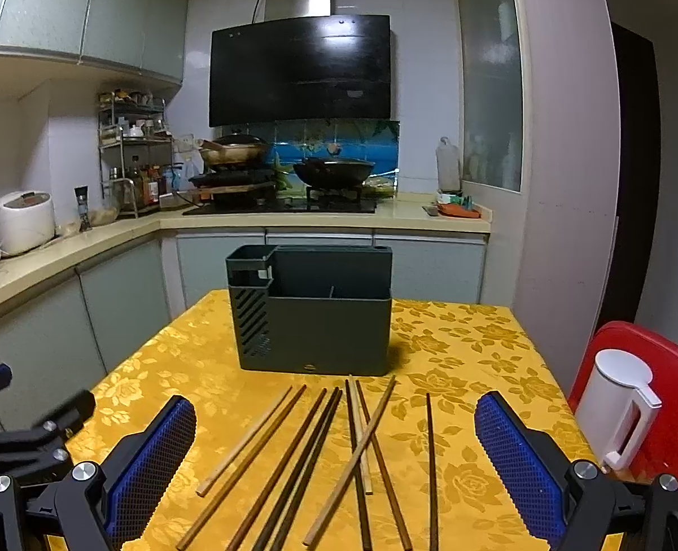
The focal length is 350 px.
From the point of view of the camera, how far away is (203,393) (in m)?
0.417

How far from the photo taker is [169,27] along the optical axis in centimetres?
128.3

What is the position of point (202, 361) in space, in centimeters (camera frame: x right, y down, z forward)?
(-20.9, 12.8, 49.2)

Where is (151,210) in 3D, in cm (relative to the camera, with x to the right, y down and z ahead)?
(-85.3, -31.0, 141.3)

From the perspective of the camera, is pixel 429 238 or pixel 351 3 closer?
pixel 429 238

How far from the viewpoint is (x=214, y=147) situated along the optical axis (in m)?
1.176

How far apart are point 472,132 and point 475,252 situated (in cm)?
59.7

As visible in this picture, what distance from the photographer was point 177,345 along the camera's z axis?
0.532 metres

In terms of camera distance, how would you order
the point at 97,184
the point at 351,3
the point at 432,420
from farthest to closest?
the point at 351,3 → the point at 97,184 → the point at 432,420

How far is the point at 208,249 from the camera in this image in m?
1.214

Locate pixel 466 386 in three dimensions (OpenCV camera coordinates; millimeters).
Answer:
(173, 148, 432)

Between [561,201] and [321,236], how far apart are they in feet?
2.466

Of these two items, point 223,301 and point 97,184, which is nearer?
point 223,301

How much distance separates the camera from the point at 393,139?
154.6 cm

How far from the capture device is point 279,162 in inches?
64.55

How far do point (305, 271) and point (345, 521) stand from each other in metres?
0.312

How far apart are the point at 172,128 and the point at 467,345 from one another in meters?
1.798

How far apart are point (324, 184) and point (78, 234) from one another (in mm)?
986

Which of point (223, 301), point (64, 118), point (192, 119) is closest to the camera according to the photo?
point (223, 301)

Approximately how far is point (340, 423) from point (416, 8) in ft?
5.943

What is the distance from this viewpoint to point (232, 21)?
140.2 cm

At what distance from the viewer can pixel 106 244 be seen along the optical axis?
912 millimetres
